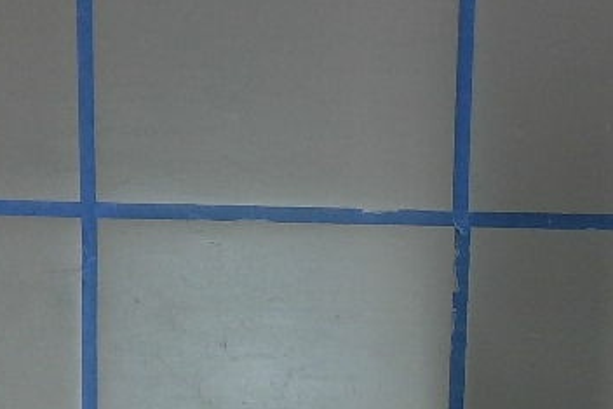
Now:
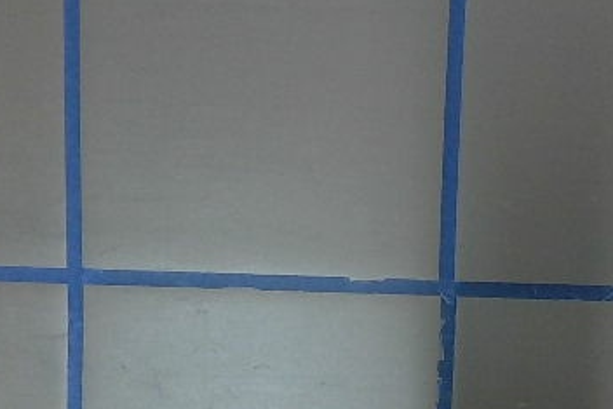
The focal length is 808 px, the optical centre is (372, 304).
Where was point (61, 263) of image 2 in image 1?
[75, 197]
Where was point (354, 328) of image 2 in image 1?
[368, 259]
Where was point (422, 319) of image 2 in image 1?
[436, 250]
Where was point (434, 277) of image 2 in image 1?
[448, 208]
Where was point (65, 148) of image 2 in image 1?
[78, 81]
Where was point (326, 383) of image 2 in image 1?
[340, 316]
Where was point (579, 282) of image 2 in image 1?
[593, 212]
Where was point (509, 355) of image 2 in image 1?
[523, 286]
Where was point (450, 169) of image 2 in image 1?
[463, 98]
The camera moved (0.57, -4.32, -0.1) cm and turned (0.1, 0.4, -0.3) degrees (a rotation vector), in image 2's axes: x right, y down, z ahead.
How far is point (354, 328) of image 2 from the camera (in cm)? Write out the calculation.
Match in image 1: (368, 259)
Lens distortion: small
Corrected for the turn = (368, 259) rotated by (-0.1, -0.4, 0.3) degrees = (363, 260)
Shift in y = 260 − 328 = -68 px
Pixels from centre = 260 − 304 = -44 px
Depth = (focal length × move down − pixels from centre × move ahead) ÷ shift = (808 × (-4.32) − (-44) × (-0.1)) ÷ (-68) = (-3490.56 − 4.4) ÷ (-68) = -3494.96 ÷ (-68) = 51.4 cm
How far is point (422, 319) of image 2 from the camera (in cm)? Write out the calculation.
Match in image 1: (436, 250)
Lens distortion: small
Corrected for the turn = (436, 250) rotated by (-0.1, -0.4, 0.3) degrees = (431, 252)
Shift in y = 252 − 319 = -67 px
Pixels from centre = 252 − 304 = -52 px
Depth = (focal length × move down − pixels from centre × move ahead) ÷ shift = (808 × (-4.32) − (-52) × (-0.1)) ÷ (-67) = (-3490.56 − 5.2) ÷ (-67) = -3495.76 ÷ (-67) = 52.2 cm
